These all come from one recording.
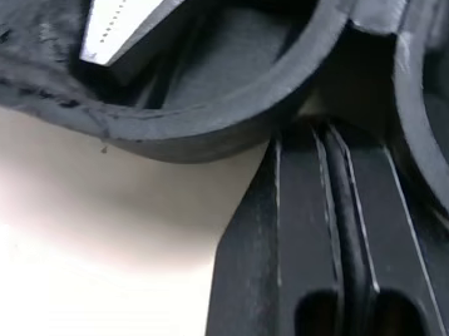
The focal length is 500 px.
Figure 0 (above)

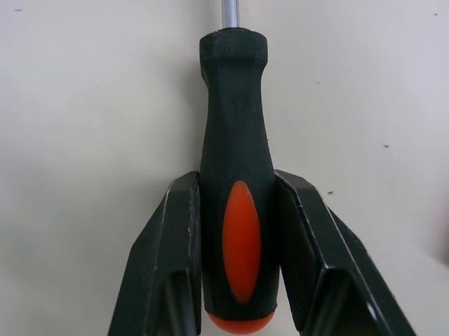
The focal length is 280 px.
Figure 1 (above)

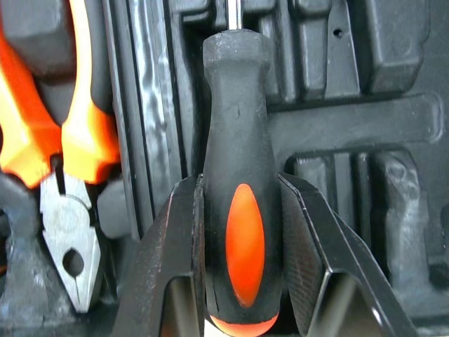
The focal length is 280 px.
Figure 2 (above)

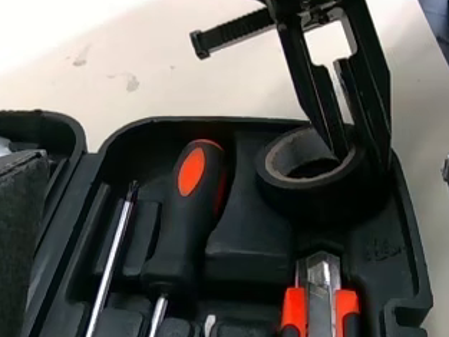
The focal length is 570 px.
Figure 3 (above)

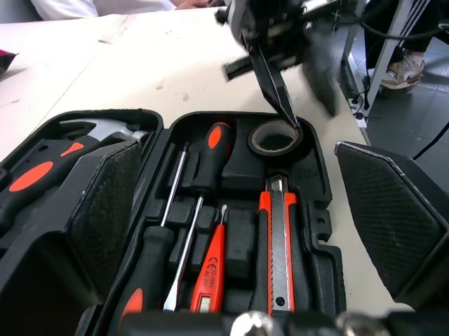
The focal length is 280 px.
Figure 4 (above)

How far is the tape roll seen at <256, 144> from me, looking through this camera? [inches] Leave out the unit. 10.0
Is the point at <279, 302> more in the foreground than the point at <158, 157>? Yes.
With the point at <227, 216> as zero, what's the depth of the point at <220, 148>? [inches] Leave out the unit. 1.5
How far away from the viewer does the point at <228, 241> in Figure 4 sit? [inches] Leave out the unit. 7.6
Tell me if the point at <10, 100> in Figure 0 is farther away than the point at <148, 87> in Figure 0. No.
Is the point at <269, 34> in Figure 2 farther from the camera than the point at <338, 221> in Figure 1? Yes.
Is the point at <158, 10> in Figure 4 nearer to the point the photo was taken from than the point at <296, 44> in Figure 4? No.
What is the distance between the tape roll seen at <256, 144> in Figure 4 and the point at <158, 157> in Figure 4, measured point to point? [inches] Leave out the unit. 3.6
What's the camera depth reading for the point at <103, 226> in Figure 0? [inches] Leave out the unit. 4.2
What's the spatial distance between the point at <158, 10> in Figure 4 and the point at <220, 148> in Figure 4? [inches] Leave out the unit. 28.8
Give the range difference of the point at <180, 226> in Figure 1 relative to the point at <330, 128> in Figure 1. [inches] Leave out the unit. -1.7
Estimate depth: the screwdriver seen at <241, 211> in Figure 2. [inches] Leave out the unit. 3.1
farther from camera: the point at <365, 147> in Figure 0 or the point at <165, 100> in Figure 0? point at <165, 100> in Figure 0
